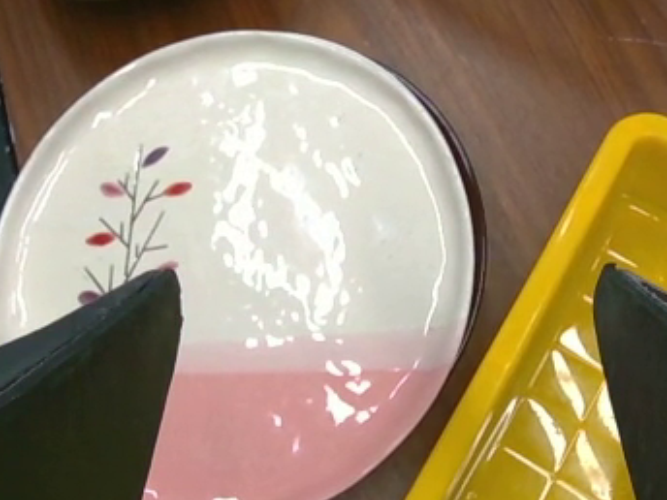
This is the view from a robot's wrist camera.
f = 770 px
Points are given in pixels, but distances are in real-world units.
1. Please estimate how far point (152, 146) lies from point (392, 187).
Roughly 111 millimetres
2. Depth of point (346, 88) from the viewer?
Roughly 328 millimetres
3. Say which is more distant from the camera: point (152, 146) or point (658, 363).
Point (152, 146)
